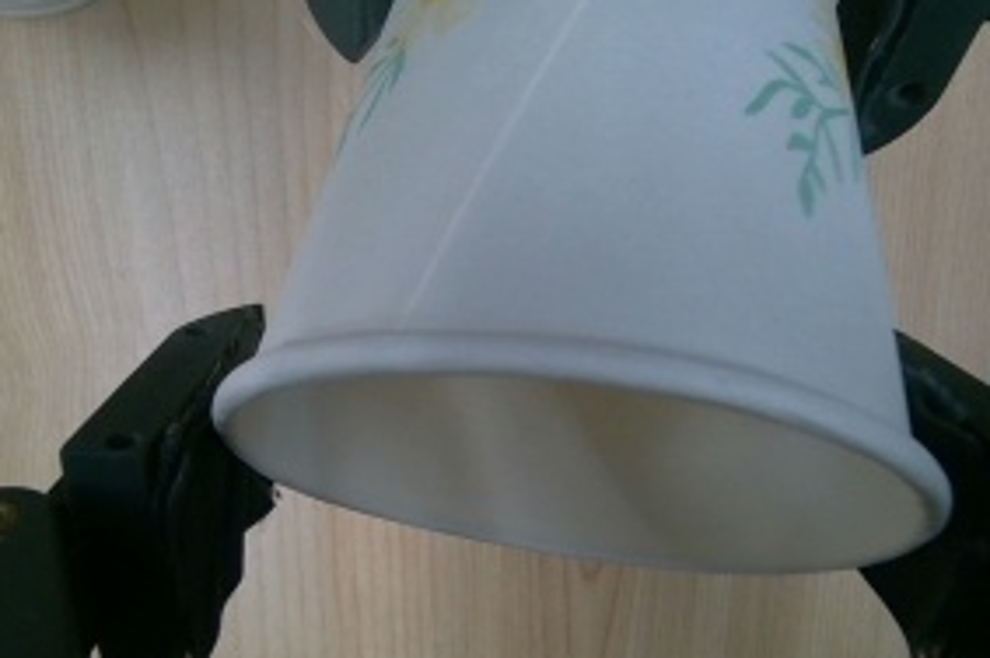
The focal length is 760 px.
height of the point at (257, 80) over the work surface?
0.000 metres
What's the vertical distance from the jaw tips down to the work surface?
0.106 metres
